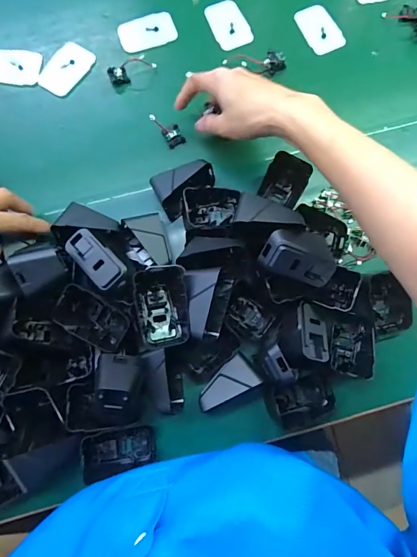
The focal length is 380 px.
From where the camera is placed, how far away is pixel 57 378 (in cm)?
37.6

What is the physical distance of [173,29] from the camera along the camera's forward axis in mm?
488

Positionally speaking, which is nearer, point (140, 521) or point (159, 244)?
point (140, 521)

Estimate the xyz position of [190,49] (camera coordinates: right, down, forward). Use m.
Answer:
(-0.023, -0.292, 0.481)

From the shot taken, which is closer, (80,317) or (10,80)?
(80,317)

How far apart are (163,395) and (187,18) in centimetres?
47.3

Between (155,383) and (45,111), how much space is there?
1.196 ft

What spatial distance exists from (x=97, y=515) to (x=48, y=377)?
170mm

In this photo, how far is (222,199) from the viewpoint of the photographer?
41.8 cm

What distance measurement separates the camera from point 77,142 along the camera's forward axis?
0.496 m

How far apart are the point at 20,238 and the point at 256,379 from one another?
0.274m

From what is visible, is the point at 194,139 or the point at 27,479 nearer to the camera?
the point at 27,479

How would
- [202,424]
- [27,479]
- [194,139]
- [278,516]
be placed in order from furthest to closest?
[194,139] > [202,424] > [27,479] > [278,516]

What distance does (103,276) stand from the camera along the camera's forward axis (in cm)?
37.1

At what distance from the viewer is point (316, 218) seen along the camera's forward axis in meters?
0.418

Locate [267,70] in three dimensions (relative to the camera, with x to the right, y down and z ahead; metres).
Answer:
(0.073, -0.256, 0.462)

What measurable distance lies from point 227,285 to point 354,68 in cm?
34.6

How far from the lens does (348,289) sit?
37.8 centimetres

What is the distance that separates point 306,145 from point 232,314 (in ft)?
0.600

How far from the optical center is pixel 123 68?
0.468 metres

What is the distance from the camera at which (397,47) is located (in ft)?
1.554

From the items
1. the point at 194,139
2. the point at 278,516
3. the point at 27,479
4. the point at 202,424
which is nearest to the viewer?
the point at 278,516

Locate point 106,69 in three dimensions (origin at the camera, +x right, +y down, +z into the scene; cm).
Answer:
(-12.6, -25.9, 47.1)
